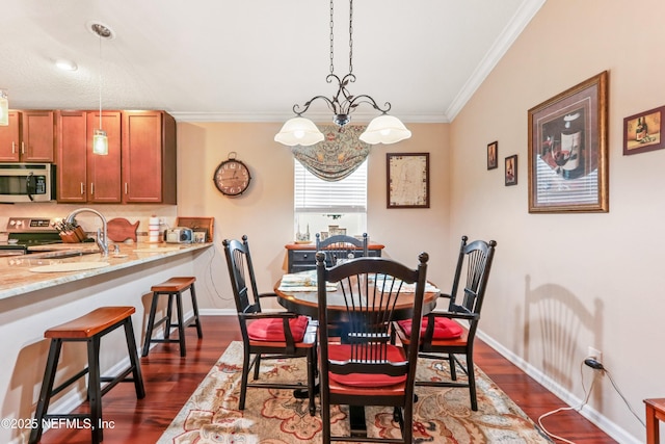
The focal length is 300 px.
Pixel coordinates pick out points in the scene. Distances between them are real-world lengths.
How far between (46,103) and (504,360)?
5631mm

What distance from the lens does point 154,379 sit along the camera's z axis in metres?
2.29

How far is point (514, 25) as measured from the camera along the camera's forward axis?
2365 millimetres

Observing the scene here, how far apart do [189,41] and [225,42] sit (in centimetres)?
30

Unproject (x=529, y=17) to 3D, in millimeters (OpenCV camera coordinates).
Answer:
(1481, -1539, 2262)

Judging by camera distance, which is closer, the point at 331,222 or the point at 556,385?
the point at 556,385

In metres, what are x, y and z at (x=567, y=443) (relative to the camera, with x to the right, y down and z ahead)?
(1.28, 1.21, 1.64)

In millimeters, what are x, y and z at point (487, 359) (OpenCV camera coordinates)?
(1359, 1200, 2631)

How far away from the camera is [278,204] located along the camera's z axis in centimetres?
389

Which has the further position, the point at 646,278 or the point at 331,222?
the point at 331,222

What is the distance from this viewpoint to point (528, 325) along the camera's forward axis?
2387 millimetres

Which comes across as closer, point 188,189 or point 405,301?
point 405,301

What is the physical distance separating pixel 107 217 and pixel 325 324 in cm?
385

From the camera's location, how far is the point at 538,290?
2258 millimetres

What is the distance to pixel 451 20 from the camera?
7.63ft

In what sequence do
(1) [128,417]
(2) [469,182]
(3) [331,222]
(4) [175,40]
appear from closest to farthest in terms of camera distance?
1. (1) [128,417]
2. (4) [175,40]
3. (2) [469,182]
4. (3) [331,222]

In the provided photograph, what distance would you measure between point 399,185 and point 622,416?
9.28 feet

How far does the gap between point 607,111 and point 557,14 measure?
0.87 meters

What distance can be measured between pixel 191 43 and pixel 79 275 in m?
2.03

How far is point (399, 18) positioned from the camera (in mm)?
2295

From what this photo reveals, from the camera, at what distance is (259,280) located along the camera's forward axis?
388 centimetres

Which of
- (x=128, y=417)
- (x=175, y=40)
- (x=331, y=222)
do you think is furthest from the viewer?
(x=331, y=222)

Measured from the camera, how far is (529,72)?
232cm
